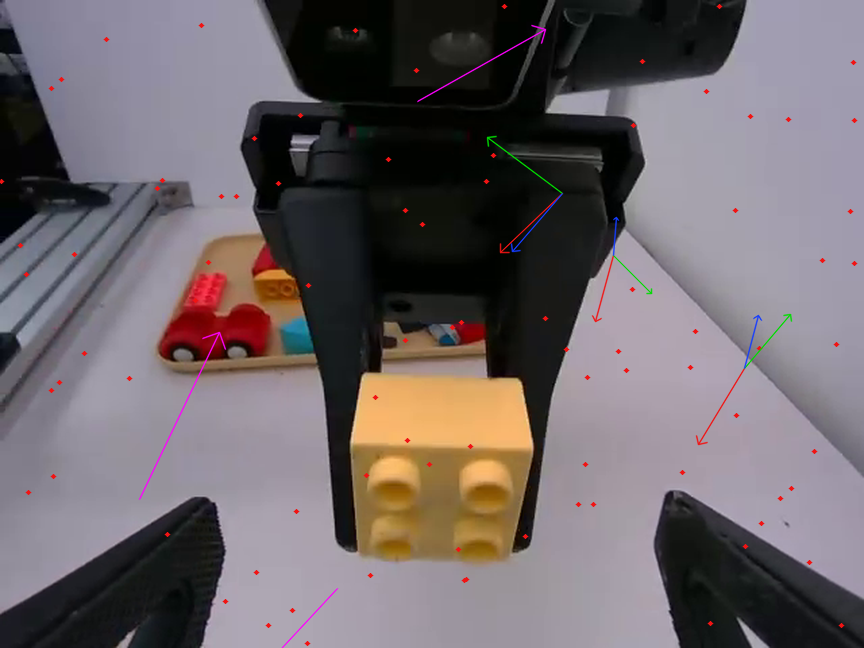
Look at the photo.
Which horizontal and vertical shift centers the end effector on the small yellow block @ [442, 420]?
right by 1 mm; up by 16 mm

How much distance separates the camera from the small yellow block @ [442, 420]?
97 mm

